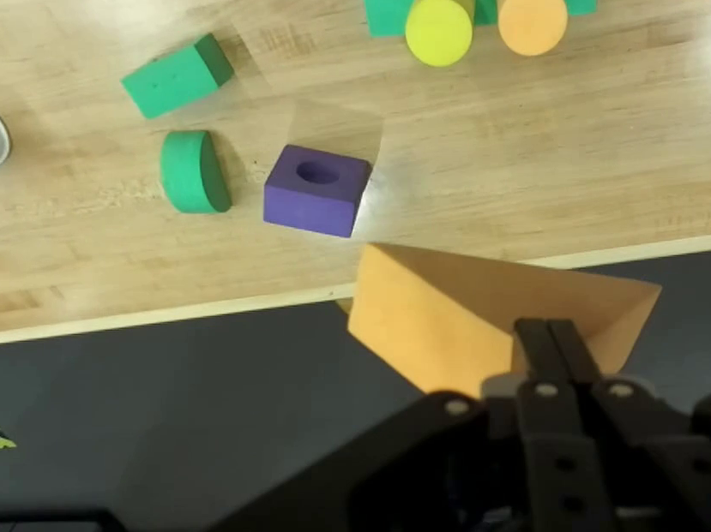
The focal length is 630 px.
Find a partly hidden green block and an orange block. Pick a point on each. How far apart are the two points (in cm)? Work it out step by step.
Partly hidden green block: at (181, 77), depth: about 50.0 cm
Orange block: at (440, 304), depth: about 19.5 cm
Offset across the image: about 26.9 cm
Depth offset = 50.0 - 19.5 = 30.5 cm
Straight-line distance = sqrt(offset across the image^2 + depth offset^2) = sqrt(26.9^2 + 30.5^2) = 40.7 cm
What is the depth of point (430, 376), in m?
0.205
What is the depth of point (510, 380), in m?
0.152
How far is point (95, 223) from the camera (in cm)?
64.1
